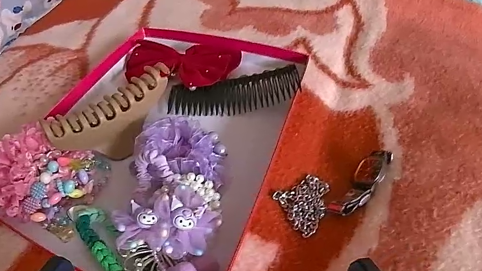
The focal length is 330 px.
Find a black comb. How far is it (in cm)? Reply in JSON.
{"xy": [241, 94], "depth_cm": 31.7}
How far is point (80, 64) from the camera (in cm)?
40.0
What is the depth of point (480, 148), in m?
0.247
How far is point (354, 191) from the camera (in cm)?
26.1
